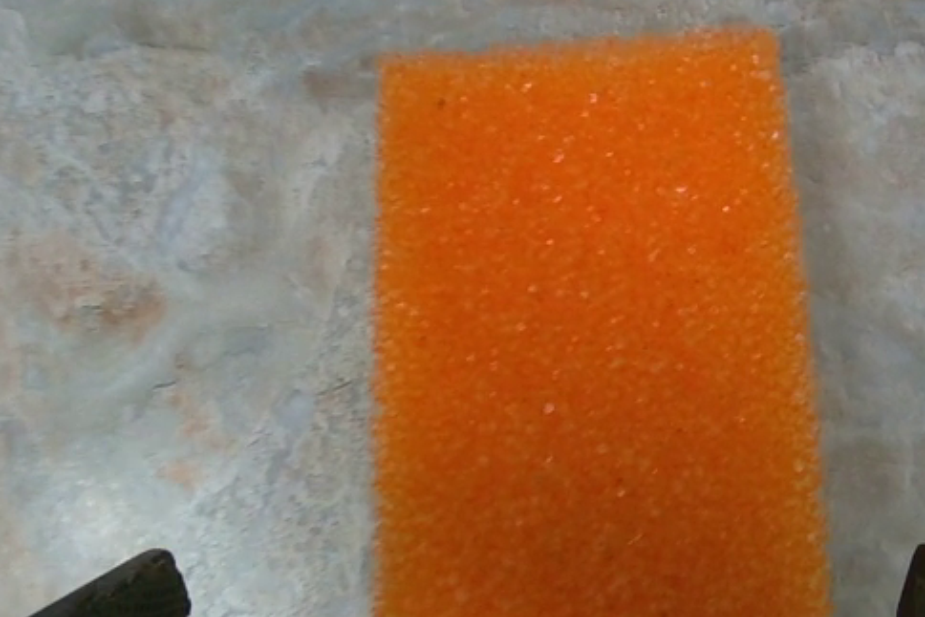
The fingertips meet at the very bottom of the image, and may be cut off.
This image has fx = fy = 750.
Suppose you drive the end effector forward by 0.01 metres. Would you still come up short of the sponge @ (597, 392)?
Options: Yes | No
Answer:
Yes
